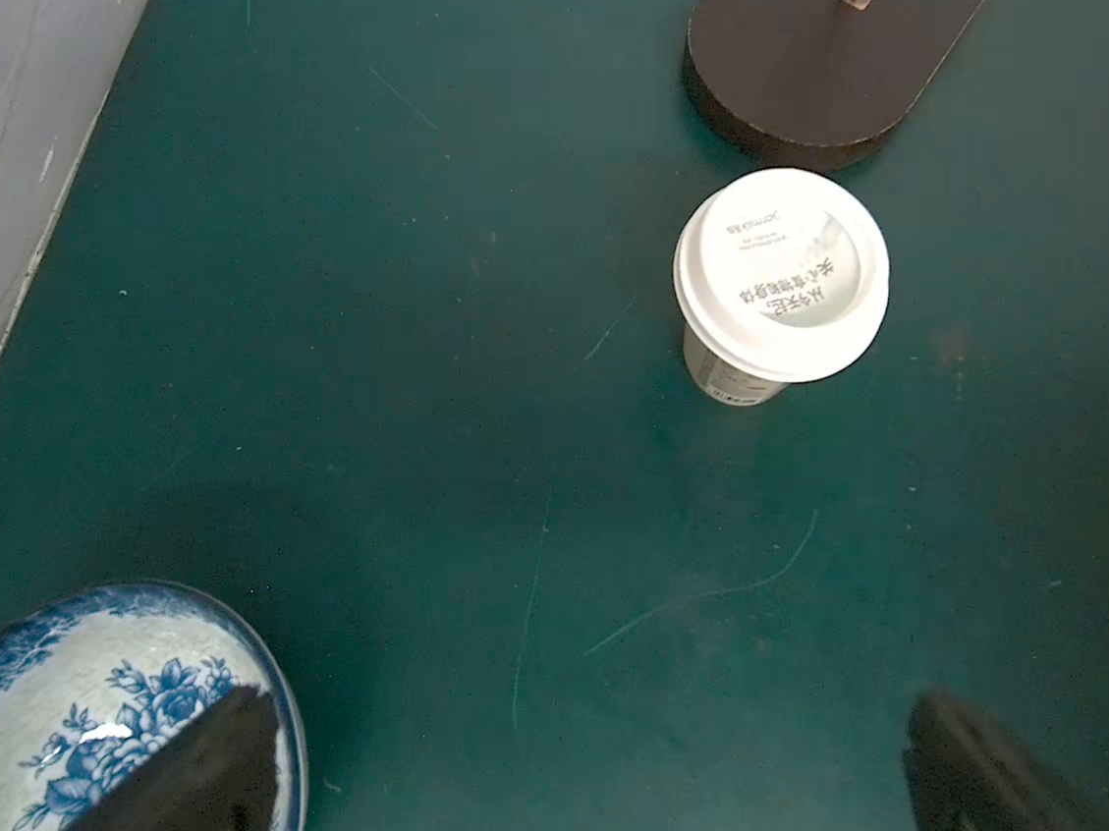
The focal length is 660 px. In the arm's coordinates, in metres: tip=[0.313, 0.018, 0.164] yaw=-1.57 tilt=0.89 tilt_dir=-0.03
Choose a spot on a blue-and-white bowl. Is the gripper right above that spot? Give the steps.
Blue-and-white bowl: pixel (51, 735)
Going straight down, the gripper lands at: (575, 692)
Error right in the image ~ -0.168 m
Error up in the image ~ -0.011 m
Image right, in the arm's axes = (cos(yaw), sin(yaw)) = (cos(-1.57), sin(-1.57)) = (0.001, -1.000)
Image up, in the arm's axes = (-sin(yaw), cos(yaw)) = (1.000, 0.001)
Move = error right * image right + error up * image up = -0.168 * (0.001, -1.000) + (-0.011) * (1.000, 0.001) = (-0.011, 0.168) m
Goal = tip + move = (0.313, 0.018) + (-0.011, 0.168) = (0.302, 0.186) m
Distance to move = sqrt((-0.011)**2 + 0.168**2) = 0.168 m
Lined up (within 0.02 m)? 0.168 >= 0.02, so no
